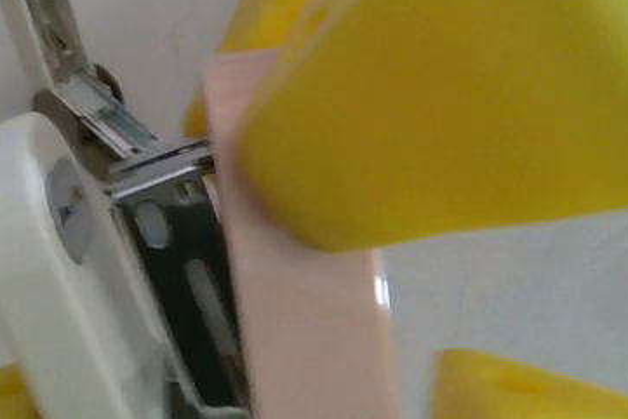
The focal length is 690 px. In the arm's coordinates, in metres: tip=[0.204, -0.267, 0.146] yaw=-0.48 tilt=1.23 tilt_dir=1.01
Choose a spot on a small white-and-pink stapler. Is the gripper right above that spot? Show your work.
Small white-and-pink stapler: pixel (66, 287)
Where the gripper would land: (261, 385)
Gap right in the image ≈ -0.026 m
Gap up in the image ≈ -0.007 m (measured in the arm's xy plane; from this camera angle, the point appears above the landing spot)
Image right, in the arm's axes = (cos(yaw), sin(yaw)) = (cos(-0.48), sin(-0.48)) = (0.887, -0.462)
Image up, in the arm's axes = (-sin(yaw), cos(yaw)) = (0.462, 0.887)
Move = gap right × image right + gap up × image up = -0.026 × (0.887, -0.462) + (-0.007) × (0.462, 0.887) = (-0.026, 0.006) m
Goal = tip + move = (0.204, -0.267) + (-0.026, 0.006) = (0.178, -0.261) m
Distance to move = √((-0.026)² + 0.006²) = 0.027 m
Lined up (within 0.02 m)? 0.027 ≥ 0.02, so no
